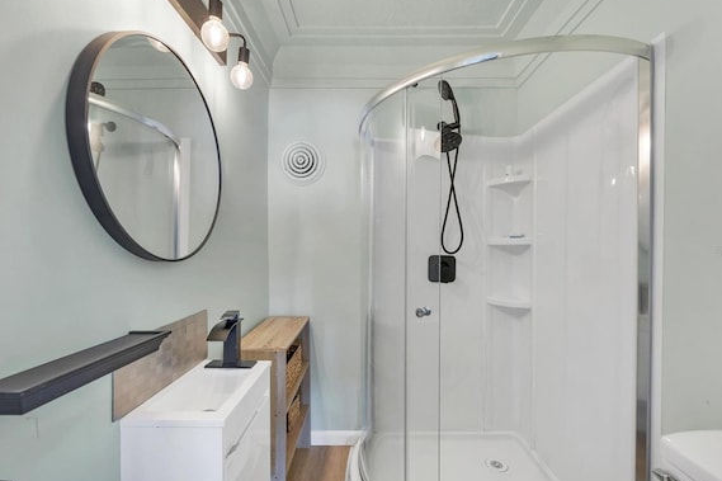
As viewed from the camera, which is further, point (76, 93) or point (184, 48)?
point (184, 48)

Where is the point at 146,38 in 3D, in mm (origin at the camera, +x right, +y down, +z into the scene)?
(-651, -609, 992)

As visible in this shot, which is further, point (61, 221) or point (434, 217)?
point (434, 217)

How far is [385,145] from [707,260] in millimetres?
1344

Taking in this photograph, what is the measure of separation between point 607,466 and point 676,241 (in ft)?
3.11

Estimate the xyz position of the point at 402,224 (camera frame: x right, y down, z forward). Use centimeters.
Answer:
(21, -8, 168)

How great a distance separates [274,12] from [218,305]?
5.24ft

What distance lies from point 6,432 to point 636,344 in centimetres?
176

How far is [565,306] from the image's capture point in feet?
5.23

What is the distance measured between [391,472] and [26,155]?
175cm

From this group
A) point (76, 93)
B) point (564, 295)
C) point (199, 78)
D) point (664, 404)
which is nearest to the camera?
point (76, 93)

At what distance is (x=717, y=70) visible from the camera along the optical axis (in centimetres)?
96

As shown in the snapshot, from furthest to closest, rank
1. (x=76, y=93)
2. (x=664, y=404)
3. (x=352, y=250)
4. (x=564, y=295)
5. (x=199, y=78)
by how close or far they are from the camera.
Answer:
(x=352, y=250) → (x=564, y=295) → (x=199, y=78) → (x=664, y=404) → (x=76, y=93)

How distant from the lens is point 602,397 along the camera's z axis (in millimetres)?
1352

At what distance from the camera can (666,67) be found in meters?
1.10

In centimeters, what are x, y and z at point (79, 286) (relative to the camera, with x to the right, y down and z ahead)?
(-68, 11, 77)

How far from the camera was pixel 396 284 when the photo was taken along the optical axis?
1708 millimetres

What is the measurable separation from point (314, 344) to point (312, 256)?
586 millimetres

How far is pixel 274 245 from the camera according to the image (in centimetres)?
218

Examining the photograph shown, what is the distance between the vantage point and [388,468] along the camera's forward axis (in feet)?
5.04

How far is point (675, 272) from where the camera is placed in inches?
41.8

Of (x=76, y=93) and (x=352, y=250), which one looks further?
(x=352, y=250)

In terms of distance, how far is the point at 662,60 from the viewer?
112 cm
